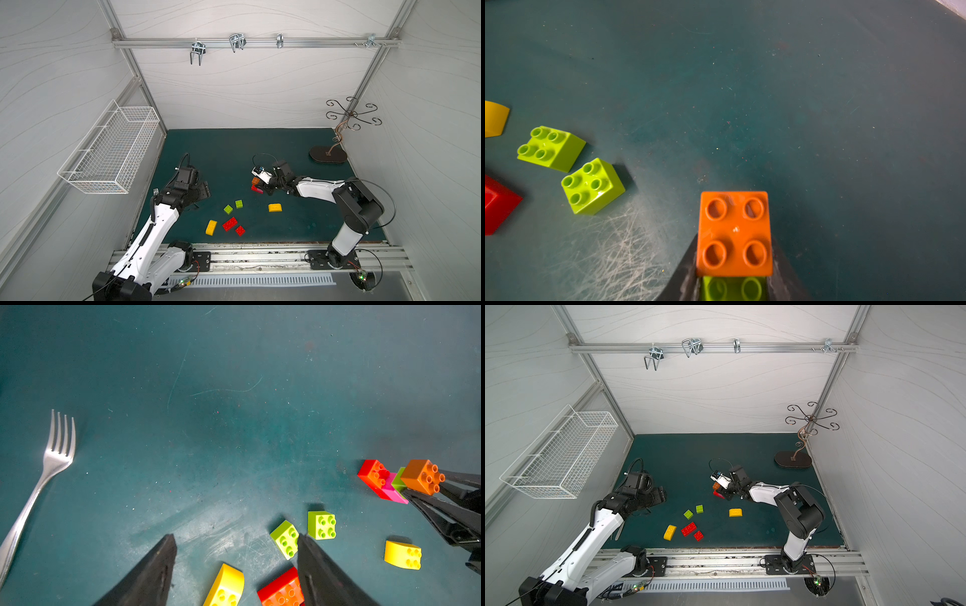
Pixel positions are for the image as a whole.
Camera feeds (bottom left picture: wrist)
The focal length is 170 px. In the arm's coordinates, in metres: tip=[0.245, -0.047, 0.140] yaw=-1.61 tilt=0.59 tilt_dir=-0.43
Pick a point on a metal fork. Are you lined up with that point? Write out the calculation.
Metal fork: at (56, 458)
Spot straight below the gripper: (214, 500)
Error right in the image ~ -0.171 m
Error up in the image ~ 0.049 m
Image right, in the arm's axes = (cos(yaw), sin(yaw)) = (cos(-1.61), sin(-1.61)) = (-0.039, -0.999)
Image up, in the arm's axes = (-sin(yaw), cos(yaw)) = (0.999, -0.039)
Move = error right * image right + error up * image up = -0.171 * (-0.039, -0.999) + 0.049 * (0.999, -0.039) = (0.056, 0.169) m
New position = tip + move = (0.245, -0.047) + (0.056, 0.169) = (0.301, 0.122) m
Distance to move = sqrt(0.056**2 + 0.169**2) = 0.178 m
Lined up (within 0.02 m)? 0.178 >= 0.02, so no
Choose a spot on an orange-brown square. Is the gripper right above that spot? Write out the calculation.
Orange-brown square: at (423, 476)
Spot straight below the gripper: (214, 500)
Error right in the image ~ 0.251 m
Error up in the image ~ 0.029 m
Image right, in the arm's axes = (cos(yaw), sin(yaw)) = (cos(-1.61), sin(-1.61)) = (-0.039, -0.999)
Image up, in the arm's axes = (-sin(yaw), cos(yaw)) = (0.999, -0.039)
Move = error right * image right + error up * image up = 0.251 * (-0.039, -0.999) + 0.029 * (0.999, -0.039) = (0.019, -0.252) m
New position = tip + move = (0.245, -0.047) + (0.019, -0.252) = (0.264, -0.299) m
Distance to move = sqrt(0.019**2 + (-0.252)**2) = 0.253 m
Lined up (within 0.02 m)? 0.253 >= 0.02, so no
